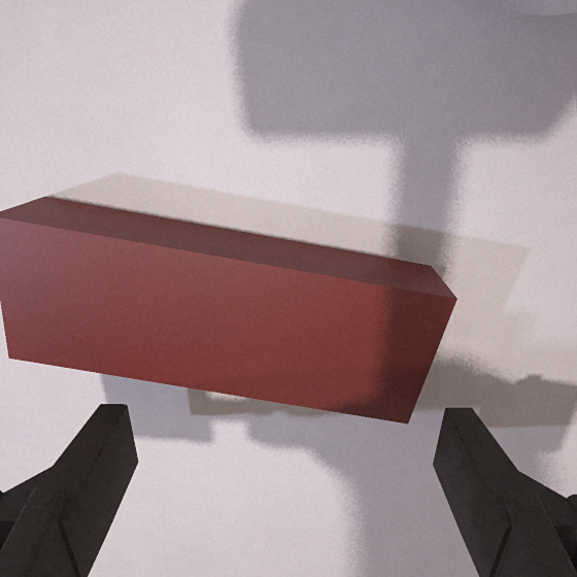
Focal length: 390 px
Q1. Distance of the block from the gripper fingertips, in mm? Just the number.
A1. 48

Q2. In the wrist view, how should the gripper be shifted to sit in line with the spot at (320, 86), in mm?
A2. right 9 / up 95

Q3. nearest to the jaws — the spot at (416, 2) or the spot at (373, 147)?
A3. spot at (373, 147)

